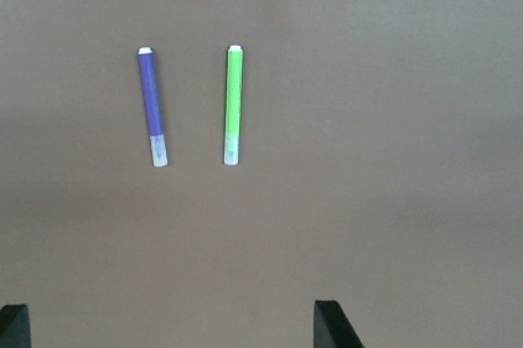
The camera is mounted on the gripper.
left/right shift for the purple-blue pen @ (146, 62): 0.053 m left
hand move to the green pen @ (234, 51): 0.042 m right, 0.116 m up and 0.369 m forward
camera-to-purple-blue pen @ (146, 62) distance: 0.522 m
